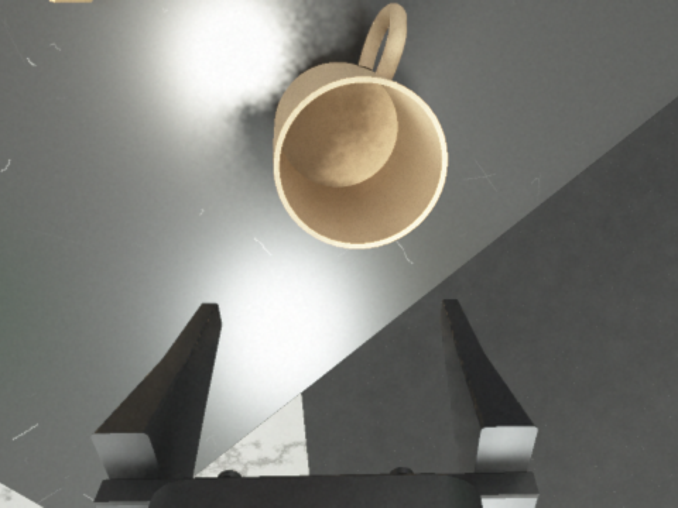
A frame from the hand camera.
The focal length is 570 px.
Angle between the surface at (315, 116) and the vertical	90°
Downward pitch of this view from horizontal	65°
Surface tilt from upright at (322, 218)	1°
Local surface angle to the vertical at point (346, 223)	1°
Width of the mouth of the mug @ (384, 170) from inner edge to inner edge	9.3 centimetres
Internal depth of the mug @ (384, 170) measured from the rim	10.9 centimetres
